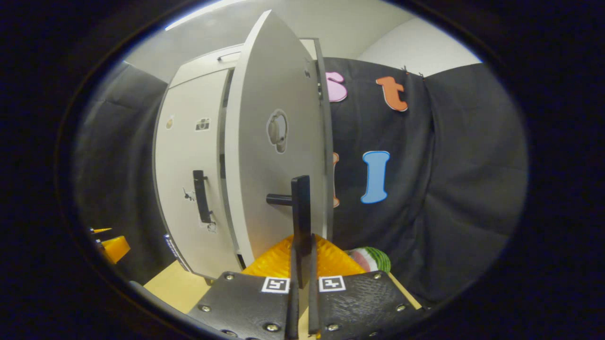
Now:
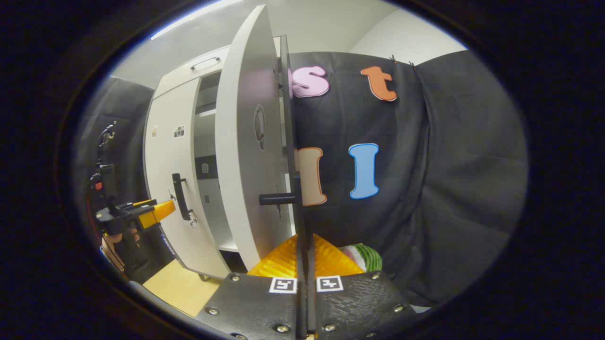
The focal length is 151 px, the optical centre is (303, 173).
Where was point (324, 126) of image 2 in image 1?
[340, 132]
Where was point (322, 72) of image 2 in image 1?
[340, 78]
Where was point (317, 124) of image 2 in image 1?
[334, 130]
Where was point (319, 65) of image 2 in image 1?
[338, 71]
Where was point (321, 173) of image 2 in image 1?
[336, 177]
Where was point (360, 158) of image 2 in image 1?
[373, 165]
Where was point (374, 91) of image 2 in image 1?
[388, 101]
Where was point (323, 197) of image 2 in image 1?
[336, 201]
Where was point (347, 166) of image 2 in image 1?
[360, 172]
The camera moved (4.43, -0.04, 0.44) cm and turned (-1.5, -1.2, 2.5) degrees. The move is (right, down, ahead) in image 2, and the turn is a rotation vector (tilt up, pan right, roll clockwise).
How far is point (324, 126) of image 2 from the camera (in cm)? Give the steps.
Match in image 1: (340, 132)
Lens distortion: too large to triangulate
Depth by eye ~ 33.5 cm
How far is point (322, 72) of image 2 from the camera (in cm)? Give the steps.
Match in image 1: (340, 78)
Lens distortion: too large to triangulate
Depth by eye ~ 31.2 cm
